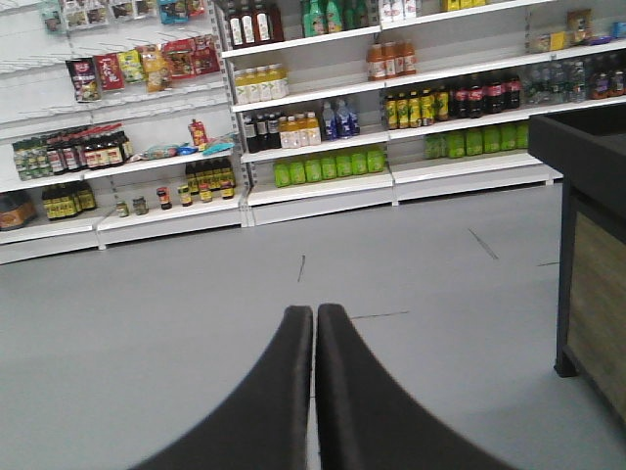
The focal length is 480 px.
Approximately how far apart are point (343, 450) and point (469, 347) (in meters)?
1.614

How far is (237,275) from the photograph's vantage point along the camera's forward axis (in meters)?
2.316

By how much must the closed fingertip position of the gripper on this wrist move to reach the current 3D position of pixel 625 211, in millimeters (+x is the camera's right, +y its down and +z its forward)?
(559, -48, 752)

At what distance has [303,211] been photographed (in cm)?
288.9

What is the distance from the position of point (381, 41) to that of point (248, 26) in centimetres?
80.2

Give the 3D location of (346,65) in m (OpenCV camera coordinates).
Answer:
(0.206, -0.948, 2.945)

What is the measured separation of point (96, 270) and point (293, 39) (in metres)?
1.743

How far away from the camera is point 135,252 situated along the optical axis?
2.819 m

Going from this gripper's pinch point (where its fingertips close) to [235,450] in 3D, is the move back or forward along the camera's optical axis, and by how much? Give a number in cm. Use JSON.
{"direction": "back", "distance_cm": 5.9}

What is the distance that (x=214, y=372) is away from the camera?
5.378 feet

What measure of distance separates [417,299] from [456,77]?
1.605 metres

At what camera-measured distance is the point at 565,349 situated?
4.358 ft

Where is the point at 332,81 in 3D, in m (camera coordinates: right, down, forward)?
(0.118, -0.859, 2.984)

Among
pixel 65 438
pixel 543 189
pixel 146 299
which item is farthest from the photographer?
pixel 543 189

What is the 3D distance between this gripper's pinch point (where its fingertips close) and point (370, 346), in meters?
1.581

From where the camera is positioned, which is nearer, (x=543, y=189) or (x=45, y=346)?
(x=45, y=346)

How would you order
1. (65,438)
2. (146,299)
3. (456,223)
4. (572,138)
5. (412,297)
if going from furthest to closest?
(456,223)
(146,299)
(412,297)
(65,438)
(572,138)

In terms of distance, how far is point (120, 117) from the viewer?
10.115 ft

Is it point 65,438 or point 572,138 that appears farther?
point 65,438

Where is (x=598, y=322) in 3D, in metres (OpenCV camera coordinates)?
(0.665, 0.237, 1.138)

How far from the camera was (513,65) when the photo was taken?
2668 mm

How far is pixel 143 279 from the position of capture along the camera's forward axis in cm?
245.0

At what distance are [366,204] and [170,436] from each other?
1787 mm

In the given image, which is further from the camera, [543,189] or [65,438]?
[543,189]

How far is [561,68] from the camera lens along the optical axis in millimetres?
2768

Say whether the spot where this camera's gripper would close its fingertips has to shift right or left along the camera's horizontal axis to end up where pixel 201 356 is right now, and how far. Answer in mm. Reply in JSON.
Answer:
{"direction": "left", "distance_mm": 400}

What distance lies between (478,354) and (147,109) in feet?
8.103
